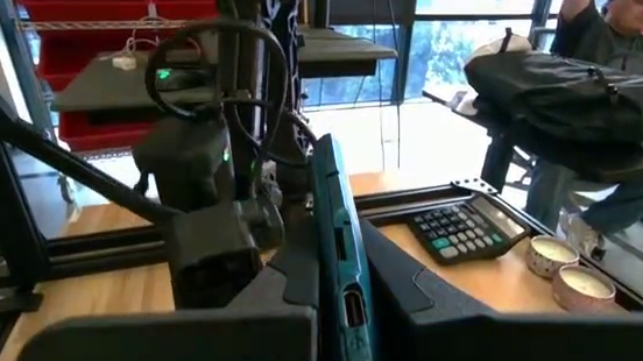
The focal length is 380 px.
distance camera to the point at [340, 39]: 1.15 metres.
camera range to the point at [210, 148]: 0.24 metres.
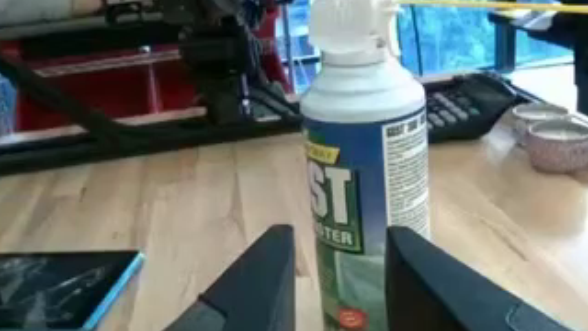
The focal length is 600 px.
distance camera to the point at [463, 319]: 0.07 metres.
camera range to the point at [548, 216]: 0.50 metres.
